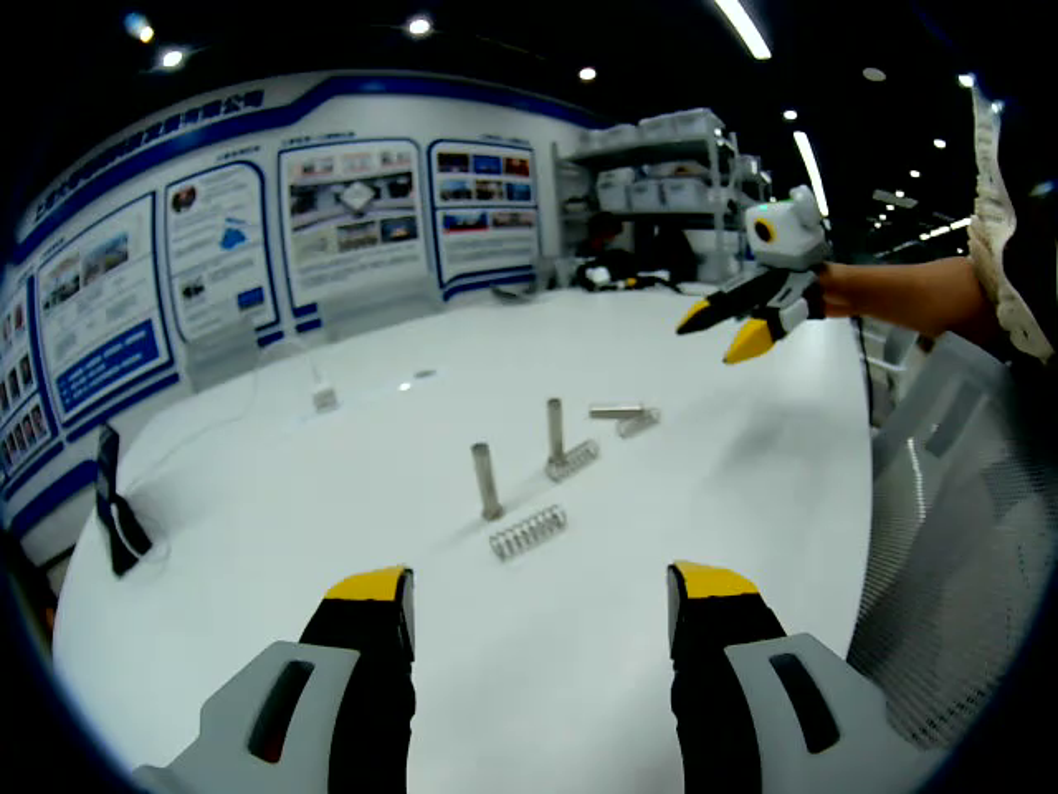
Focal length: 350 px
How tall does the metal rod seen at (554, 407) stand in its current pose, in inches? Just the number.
2.2
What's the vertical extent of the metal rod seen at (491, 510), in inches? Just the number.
2.2
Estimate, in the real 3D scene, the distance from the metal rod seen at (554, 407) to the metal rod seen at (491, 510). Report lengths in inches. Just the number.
3.6
